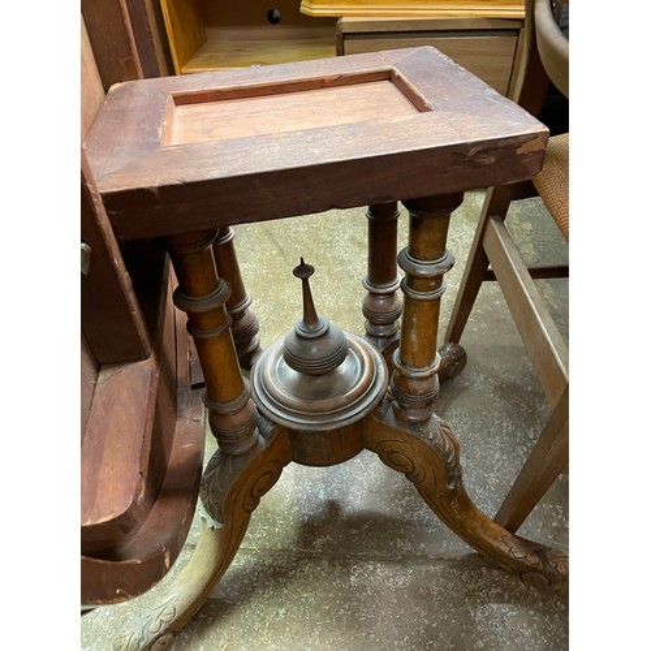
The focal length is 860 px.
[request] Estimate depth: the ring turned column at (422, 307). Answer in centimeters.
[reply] 110.4 centimetres
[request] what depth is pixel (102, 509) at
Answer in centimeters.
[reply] 89.3 centimetres
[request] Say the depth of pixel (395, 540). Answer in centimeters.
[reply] 149.8 centimetres
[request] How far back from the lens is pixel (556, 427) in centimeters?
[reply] 123.1 centimetres
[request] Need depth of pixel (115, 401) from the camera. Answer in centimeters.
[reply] 95.5 centimetres
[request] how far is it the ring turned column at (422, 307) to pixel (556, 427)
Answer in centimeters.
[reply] 29.7 centimetres
